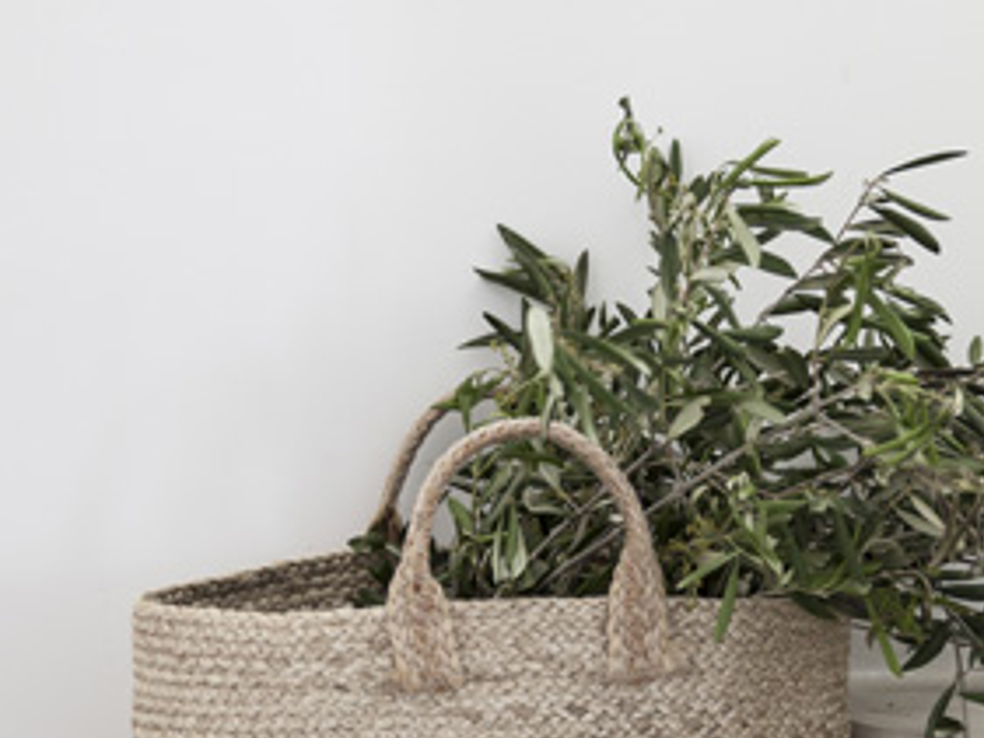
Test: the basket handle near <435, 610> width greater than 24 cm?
no
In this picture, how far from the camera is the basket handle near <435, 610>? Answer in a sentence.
Seen from the camera, the basket handle near <435, 610> lies at a depth of 195.6 cm.
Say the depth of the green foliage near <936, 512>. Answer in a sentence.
From where the picture was taken, the green foliage near <936, 512> is about 204.2 cm away.
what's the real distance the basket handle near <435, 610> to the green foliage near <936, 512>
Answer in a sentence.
The vector from the basket handle near <435, 610> to the green foliage near <936, 512> has a length of 28.2 cm.
